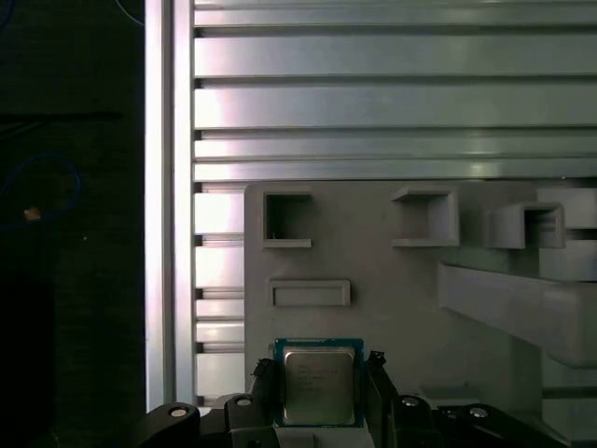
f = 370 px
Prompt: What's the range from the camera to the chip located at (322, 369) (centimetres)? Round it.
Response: 15 centimetres

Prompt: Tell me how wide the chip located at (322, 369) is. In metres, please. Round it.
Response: 0.03 metres

